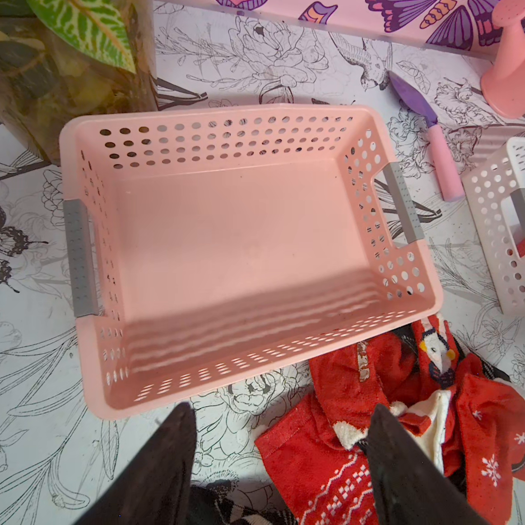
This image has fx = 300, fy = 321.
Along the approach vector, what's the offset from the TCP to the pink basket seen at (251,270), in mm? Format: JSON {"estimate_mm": 214}
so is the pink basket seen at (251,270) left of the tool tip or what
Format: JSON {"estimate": true}
